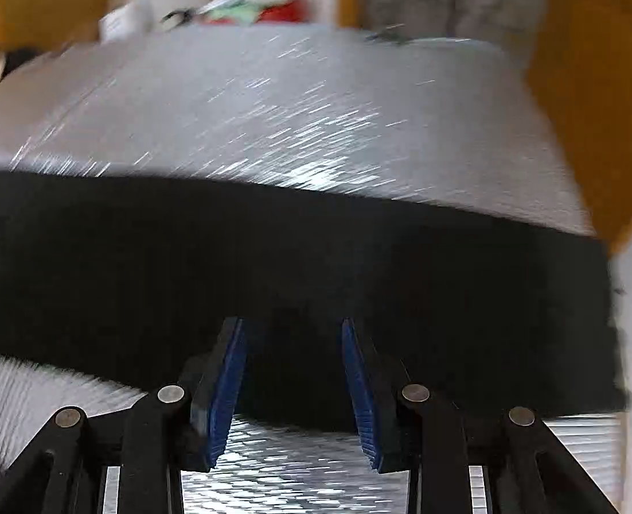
<question>What's the depth of the spot at 469,8 in this frame in centimetres? A rough figure will do.</question>
<answer>About 110 cm from the camera.</answer>
<question>Camera-to-spot at 397,503 range in centimetres? A rough figure will do.</question>
<answer>About 12 cm.</answer>
<question>Find the depth of the spot at 298,336. Give it in centimetres. A rough figure will do.</question>
<answer>Somewhere near 16 cm.</answer>
<question>From where the camera stands, is the spot at 549,460 or the spot at 285,308 closer?</question>
<answer>The spot at 549,460 is the nearer one.</answer>
<question>What distance is the spot at 437,321 from the camera at in centimetres? A rough figure will do.</question>
<answer>Around 17 cm.</answer>
<question>what is distance of the spot at 486,18 to the camera
Give it in centimetres. A rough figure will do.</question>
<answer>110 cm or so.</answer>
